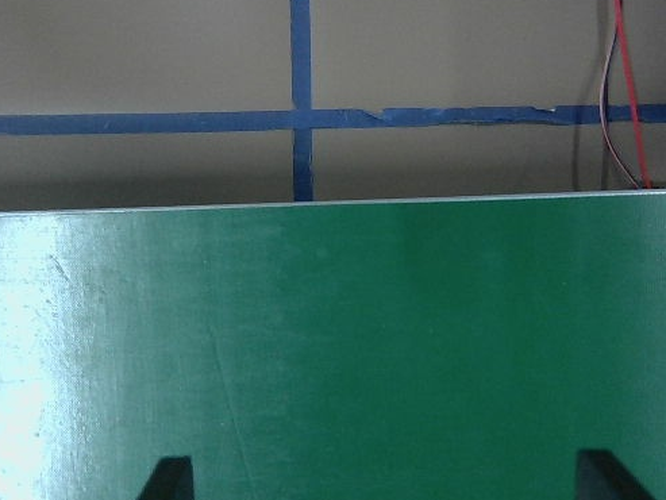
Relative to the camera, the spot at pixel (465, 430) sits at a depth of 27.1 centimeters.
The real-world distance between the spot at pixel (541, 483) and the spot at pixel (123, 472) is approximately 17.9 centimeters.
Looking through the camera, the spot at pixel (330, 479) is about 27.1 centimeters away.
